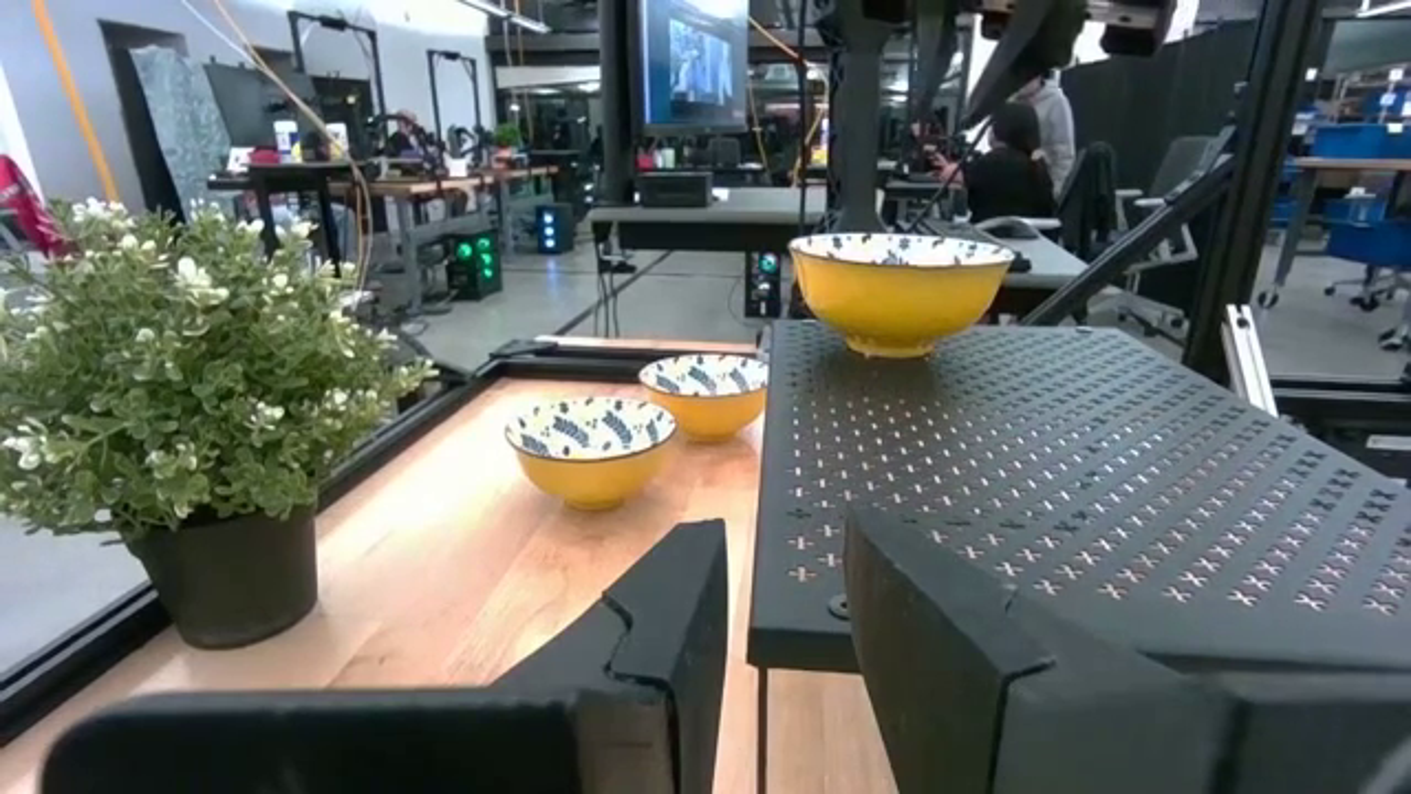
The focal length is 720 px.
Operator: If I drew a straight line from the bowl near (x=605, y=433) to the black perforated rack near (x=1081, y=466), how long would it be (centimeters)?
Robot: 36.0cm.
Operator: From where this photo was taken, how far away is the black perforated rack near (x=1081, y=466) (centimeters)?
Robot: 26.6cm.
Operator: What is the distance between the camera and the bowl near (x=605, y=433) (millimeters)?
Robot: 551mm.
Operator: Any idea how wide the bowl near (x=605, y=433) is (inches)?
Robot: 3.9in.
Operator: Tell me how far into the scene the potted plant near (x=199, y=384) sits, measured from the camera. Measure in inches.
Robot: 11.4in.
